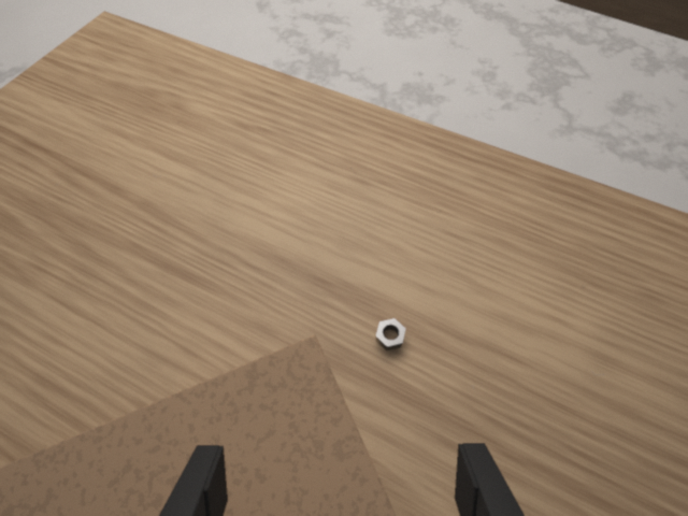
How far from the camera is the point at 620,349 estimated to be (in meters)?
0.228

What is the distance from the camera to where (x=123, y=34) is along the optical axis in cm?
36.5

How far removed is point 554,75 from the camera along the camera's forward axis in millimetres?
333

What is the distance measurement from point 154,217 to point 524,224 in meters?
0.210

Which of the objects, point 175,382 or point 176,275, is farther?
point 176,275

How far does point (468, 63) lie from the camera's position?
0.341 m

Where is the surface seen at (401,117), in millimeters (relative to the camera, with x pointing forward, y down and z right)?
(313, -92, 38)

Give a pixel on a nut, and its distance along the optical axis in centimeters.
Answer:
[393, 327], 23.2 centimeters

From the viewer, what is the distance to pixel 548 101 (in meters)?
0.320

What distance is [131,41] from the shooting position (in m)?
0.361

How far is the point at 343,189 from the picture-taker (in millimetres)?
282

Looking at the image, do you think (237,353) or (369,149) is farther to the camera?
(369,149)

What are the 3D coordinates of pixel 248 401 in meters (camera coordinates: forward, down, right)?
(0.190, 0.057, -0.038)

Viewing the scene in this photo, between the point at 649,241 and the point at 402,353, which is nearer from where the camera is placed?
the point at 402,353

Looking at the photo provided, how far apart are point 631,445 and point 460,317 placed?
90 millimetres

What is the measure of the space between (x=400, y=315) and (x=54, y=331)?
173 mm

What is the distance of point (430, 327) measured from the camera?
0.236 m

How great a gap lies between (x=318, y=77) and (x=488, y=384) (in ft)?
0.769
